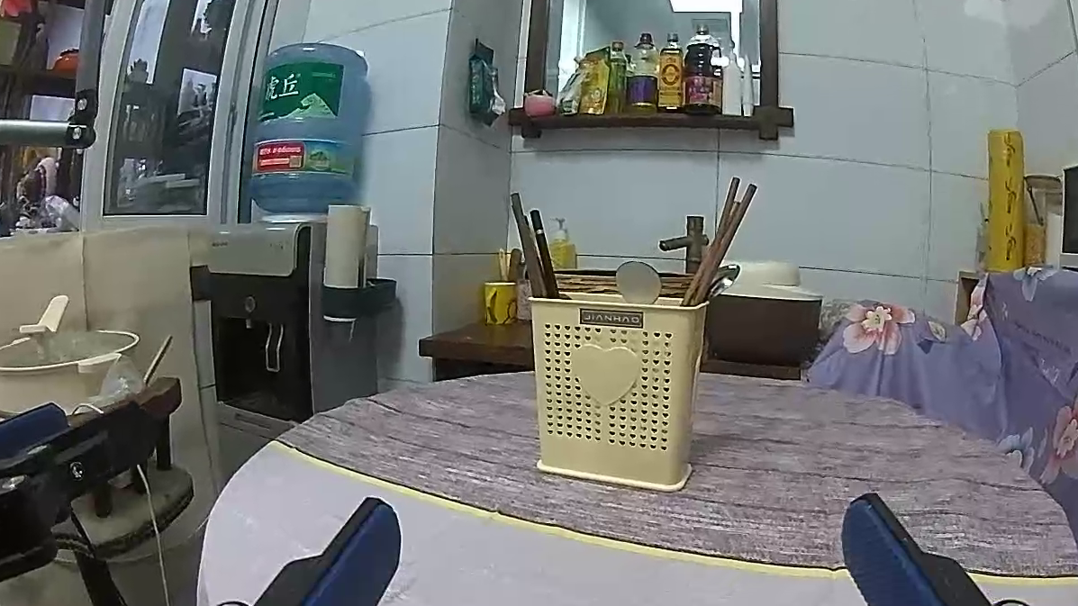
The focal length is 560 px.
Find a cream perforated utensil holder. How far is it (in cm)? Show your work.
Position in the image: (616, 368)
Edge pixels: (536, 381), (693, 397)
Span in the image = √((693 - 536)² + (397 - 381)²) = 158 px
Physical span ≈ 13.2 cm
Depth = focal length × physical span / span in the image = 560 × 13.2 / 158 = 46.8 cm
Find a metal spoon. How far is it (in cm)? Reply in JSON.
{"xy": [636, 279], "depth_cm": 41.5}
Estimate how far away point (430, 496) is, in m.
0.411
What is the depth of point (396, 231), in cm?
118.6
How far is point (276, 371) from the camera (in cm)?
101.3
